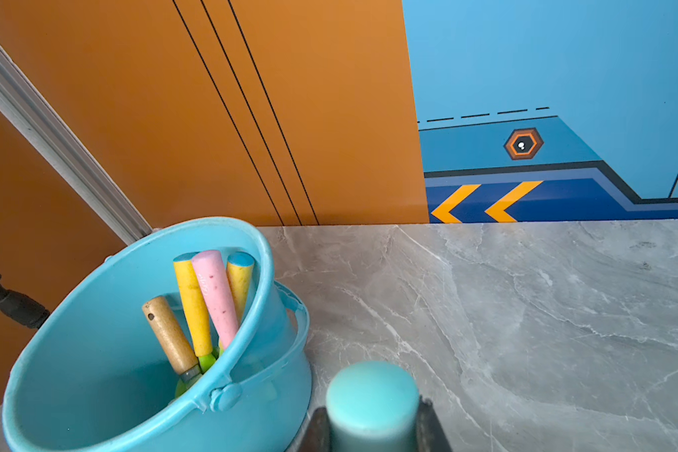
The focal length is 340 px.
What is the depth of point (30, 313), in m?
0.385
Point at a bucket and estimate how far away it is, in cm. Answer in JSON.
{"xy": [88, 395], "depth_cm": 29.7}
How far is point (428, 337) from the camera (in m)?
0.401
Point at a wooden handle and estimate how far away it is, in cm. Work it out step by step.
Pixel: (158, 312)
Opposite edges: (151, 299), (188, 369)
Apparent size = √((188 − 151)² + (369 − 299)²) = 79 px
True size ≈ 7.7 cm
Depth = focal length × true size / apparent size = 340 × 7.7 / 79 = 33.1 cm
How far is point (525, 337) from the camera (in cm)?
37.6
